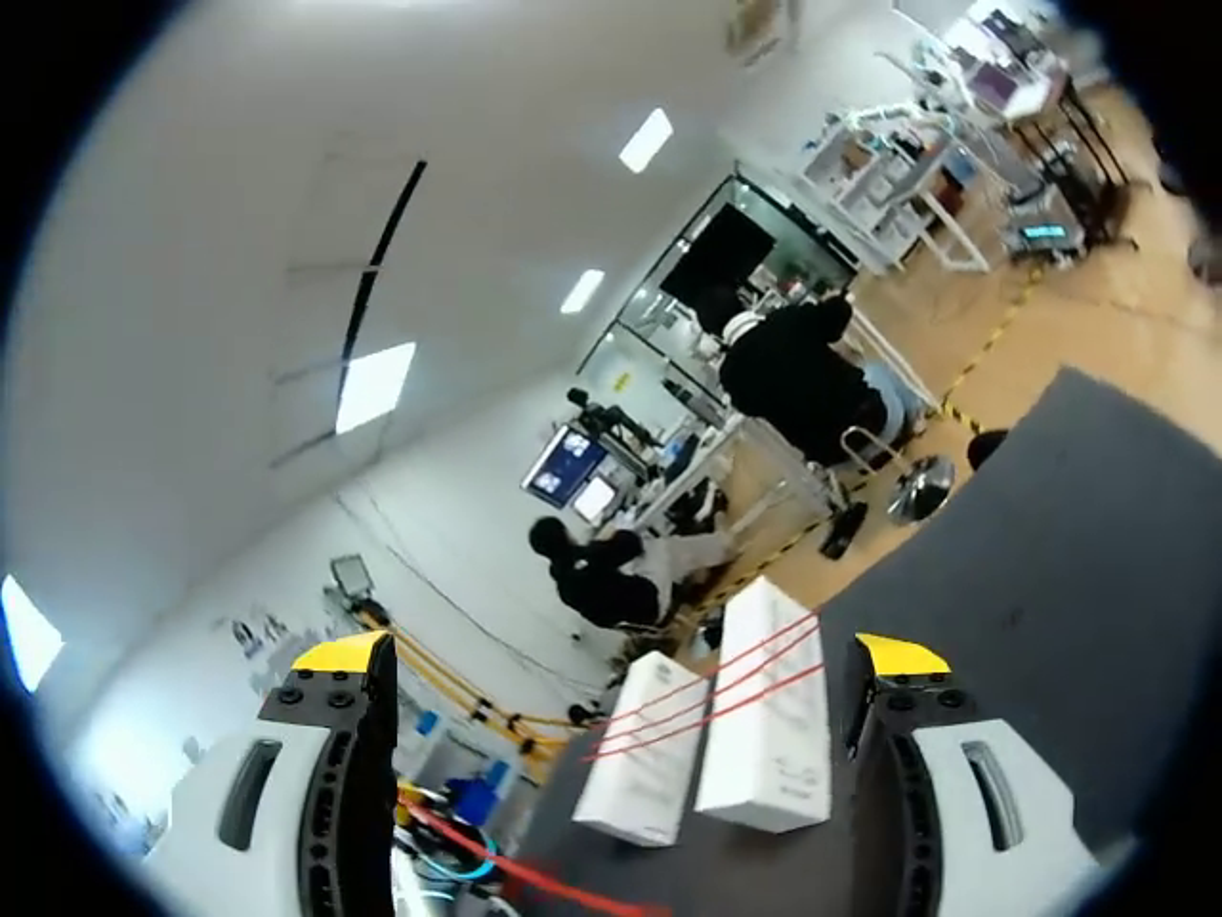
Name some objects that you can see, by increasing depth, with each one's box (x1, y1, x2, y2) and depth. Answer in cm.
white box: [695, 579, 831, 833]; 24.3 cm
white box: [573, 651, 708, 846]; 36.2 cm
computer monitor: [330, 554, 374, 598]; 160.9 cm
black wall-mounted screen: [661, 204, 775, 306]; 177.5 cm
white workbench: [626, 415, 743, 533]; 215.3 cm
computer monitor: [521, 424, 607, 508]; 267.1 cm
computer monitor: [573, 474, 619, 525]; 281.1 cm

